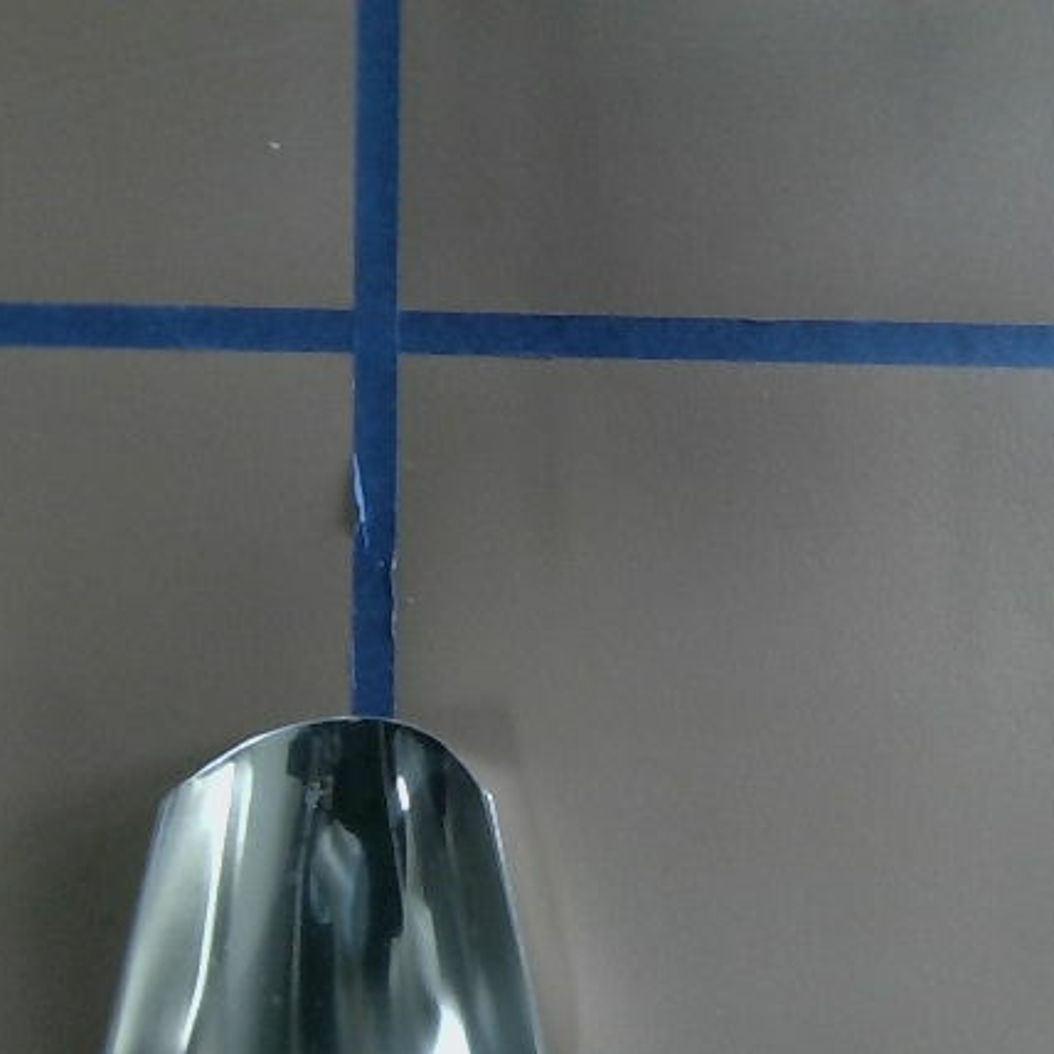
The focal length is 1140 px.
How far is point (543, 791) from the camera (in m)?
0.272
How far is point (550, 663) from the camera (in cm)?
27.0
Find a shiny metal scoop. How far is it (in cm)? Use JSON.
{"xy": [328, 1023], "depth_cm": 24.6}
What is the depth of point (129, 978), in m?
0.242
